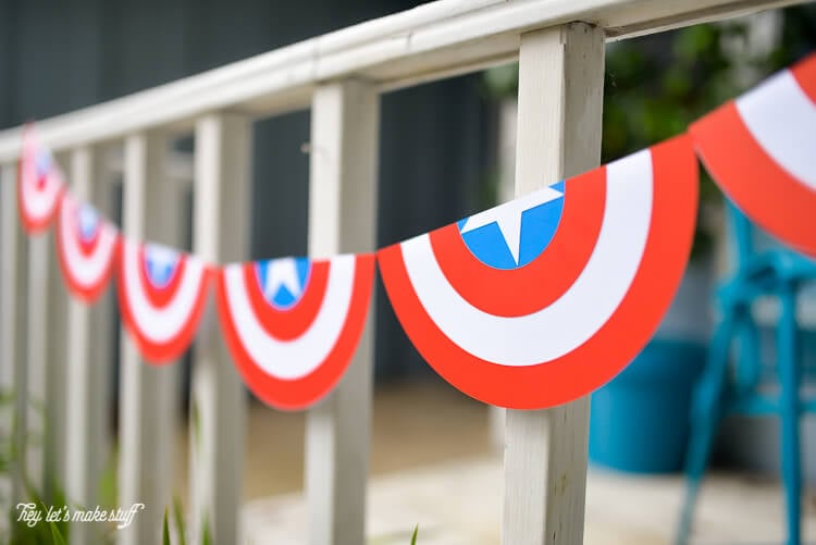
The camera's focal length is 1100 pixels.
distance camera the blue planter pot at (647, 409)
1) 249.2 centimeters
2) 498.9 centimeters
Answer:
1) 249.2 centimeters
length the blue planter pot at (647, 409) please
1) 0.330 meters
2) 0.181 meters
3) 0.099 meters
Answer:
1) 0.330 meters
